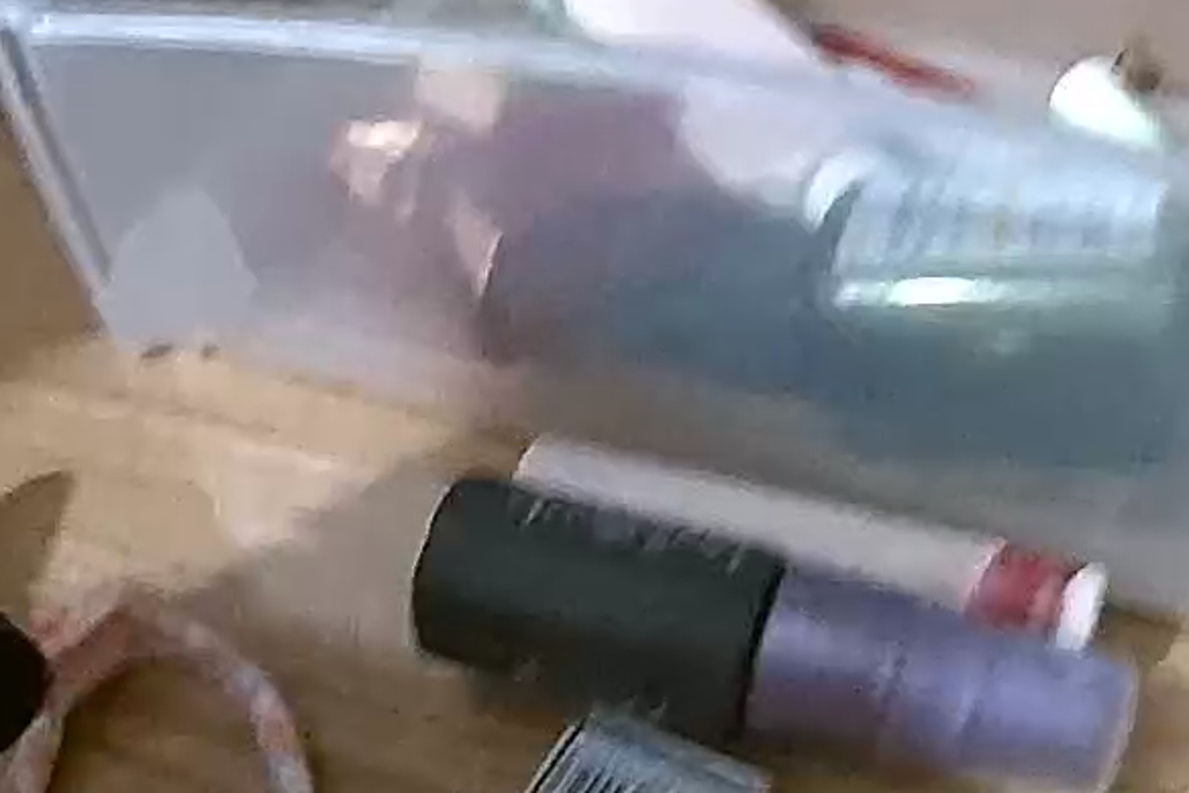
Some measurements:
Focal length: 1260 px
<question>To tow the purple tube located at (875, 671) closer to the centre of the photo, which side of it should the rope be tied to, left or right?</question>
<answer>left</answer>
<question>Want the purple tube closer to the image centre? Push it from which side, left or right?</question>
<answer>right</answer>
